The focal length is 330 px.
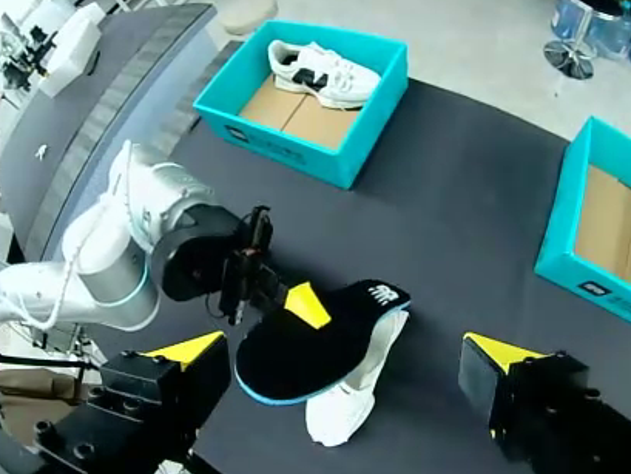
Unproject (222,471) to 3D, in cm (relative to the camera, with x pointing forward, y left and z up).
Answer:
(53.7, 20.9, -49.7)

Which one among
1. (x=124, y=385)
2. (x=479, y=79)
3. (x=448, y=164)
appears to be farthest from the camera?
(x=479, y=79)

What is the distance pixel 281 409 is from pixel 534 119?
175.5 centimetres

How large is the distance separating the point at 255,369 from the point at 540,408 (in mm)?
181

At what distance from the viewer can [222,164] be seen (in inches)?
29.08

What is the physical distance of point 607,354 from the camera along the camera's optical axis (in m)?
0.408

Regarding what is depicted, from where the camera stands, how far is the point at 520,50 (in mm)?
1493

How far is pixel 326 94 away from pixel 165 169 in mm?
429

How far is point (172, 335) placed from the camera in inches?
25.64

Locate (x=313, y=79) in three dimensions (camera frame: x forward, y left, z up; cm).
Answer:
(65.7, 0.9, 34.6)

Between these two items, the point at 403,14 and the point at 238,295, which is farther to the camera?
the point at 403,14

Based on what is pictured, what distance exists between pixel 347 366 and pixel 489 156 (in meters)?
0.551

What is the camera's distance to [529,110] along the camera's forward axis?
138.3cm

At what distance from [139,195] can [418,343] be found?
1.602 ft

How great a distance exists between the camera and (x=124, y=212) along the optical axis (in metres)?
0.343

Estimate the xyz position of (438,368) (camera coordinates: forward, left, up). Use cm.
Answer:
(50.4, -21.0, -23.2)

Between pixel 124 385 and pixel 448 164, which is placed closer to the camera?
pixel 124 385

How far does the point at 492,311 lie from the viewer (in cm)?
50.5

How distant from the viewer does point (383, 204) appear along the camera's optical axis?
61.1cm

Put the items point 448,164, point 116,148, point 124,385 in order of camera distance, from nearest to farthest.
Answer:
point 124,385, point 448,164, point 116,148

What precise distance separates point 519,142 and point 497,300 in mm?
340

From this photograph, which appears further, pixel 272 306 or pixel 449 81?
pixel 449 81

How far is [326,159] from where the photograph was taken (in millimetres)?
550
